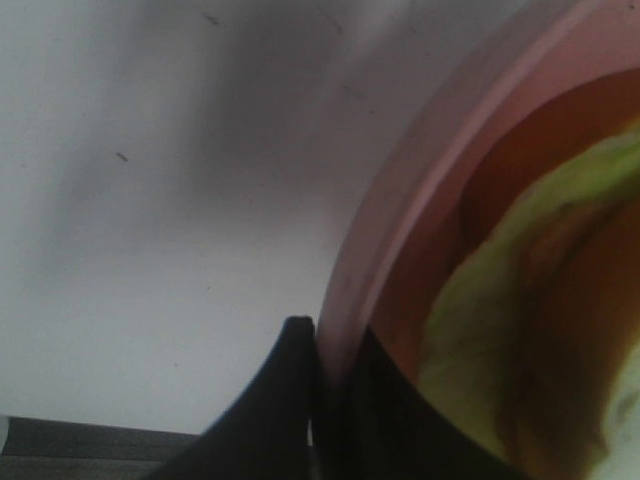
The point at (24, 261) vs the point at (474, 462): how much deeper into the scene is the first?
10.7 cm.
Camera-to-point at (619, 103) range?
10.1 cm.
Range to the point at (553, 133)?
10.1 cm.
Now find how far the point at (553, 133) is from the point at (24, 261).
16.4 cm.
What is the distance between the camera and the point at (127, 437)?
22.0 cm.
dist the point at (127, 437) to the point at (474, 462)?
19.4 cm.
